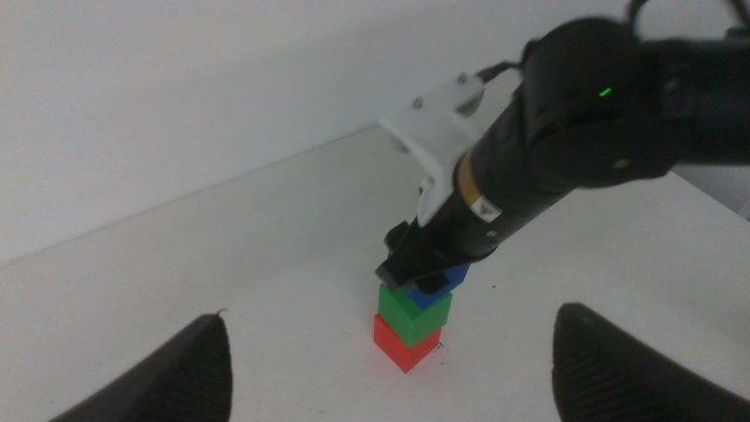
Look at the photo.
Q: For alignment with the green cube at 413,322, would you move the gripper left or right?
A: Right!
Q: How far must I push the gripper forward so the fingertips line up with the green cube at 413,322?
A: 310mm more.
